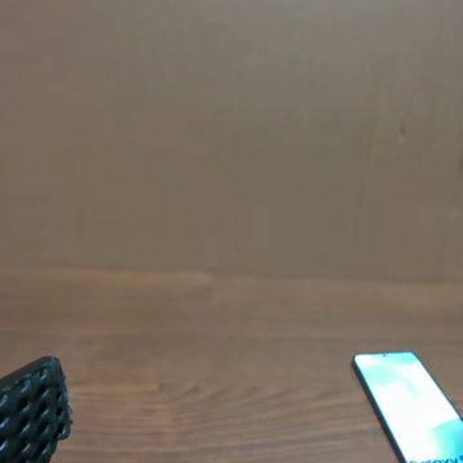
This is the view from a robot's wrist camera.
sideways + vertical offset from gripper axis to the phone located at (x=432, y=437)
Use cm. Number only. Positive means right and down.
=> +14.3, +25.0
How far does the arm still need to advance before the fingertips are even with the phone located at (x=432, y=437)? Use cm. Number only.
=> 17.7
